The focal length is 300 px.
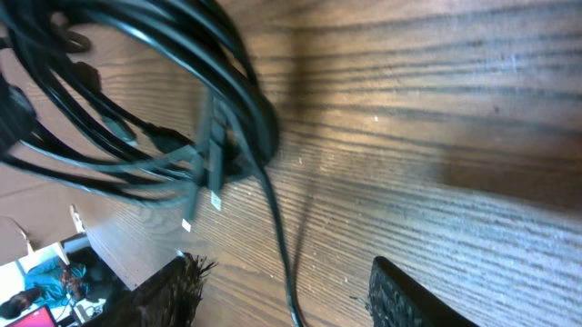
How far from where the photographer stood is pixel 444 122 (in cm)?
10.1

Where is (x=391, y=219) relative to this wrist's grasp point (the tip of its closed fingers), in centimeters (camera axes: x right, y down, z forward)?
(4.5, -1.0, 3.3)

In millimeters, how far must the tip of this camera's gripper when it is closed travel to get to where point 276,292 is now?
133

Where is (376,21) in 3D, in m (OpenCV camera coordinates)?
(0.031, -0.050, 0.104)

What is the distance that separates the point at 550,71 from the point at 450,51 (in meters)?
0.03

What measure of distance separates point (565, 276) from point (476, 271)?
25 millimetres

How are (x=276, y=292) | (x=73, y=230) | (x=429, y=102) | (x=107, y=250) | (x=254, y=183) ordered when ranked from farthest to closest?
(x=73, y=230)
(x=107, y=250)
(x=276, y=292)
(x=254, y=183)
(x=429, y=102)

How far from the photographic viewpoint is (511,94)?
3.39 inches

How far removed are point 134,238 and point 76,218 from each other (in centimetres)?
43.7

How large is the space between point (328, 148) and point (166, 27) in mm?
81

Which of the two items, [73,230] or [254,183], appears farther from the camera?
[73,230]

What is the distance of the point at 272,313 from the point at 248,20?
206 mm

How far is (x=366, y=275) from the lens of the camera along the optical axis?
14.9 cm

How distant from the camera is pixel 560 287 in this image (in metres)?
0.09

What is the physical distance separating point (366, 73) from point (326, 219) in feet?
0.25

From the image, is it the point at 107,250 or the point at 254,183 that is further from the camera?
the point at 107,250

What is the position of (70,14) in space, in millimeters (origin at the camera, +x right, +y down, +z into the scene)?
(-75, -51, 100)

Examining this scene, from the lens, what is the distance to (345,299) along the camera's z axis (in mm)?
166

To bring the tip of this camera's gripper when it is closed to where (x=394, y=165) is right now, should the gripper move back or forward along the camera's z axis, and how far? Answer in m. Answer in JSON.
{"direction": "forward", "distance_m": 0.024}

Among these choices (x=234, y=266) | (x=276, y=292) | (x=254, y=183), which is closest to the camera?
(x=254, y=183)

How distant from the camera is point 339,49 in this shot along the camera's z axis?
0.12 m

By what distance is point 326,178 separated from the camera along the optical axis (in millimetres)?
145

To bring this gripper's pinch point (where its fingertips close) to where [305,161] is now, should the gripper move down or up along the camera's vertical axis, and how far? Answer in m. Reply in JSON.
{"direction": "up", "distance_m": 0.035}

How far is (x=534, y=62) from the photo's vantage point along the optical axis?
3.16 inches

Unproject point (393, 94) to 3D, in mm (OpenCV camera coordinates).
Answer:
(39, -25, 109)

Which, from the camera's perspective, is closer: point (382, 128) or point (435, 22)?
point (435, 22)

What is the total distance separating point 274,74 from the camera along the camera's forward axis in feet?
0.48
